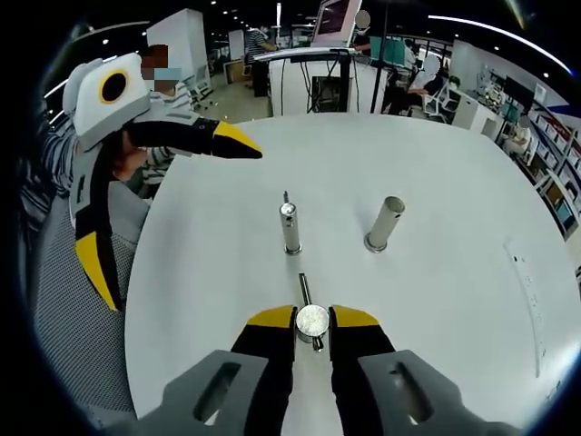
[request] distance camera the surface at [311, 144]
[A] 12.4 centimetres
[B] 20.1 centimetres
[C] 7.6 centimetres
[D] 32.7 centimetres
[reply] D
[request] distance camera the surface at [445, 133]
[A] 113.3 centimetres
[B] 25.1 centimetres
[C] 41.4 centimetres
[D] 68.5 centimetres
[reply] C
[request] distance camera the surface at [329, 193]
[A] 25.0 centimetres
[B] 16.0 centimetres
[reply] A
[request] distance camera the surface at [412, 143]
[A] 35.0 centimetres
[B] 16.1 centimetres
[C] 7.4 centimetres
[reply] A
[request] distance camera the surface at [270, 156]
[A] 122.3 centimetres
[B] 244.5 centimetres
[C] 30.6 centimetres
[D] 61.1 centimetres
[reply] C
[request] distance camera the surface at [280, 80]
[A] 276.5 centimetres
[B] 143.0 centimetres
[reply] B
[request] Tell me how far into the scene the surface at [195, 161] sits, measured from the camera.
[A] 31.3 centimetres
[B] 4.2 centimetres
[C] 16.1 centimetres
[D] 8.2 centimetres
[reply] A
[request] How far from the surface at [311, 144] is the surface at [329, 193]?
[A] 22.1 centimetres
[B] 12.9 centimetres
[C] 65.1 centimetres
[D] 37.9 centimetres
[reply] B
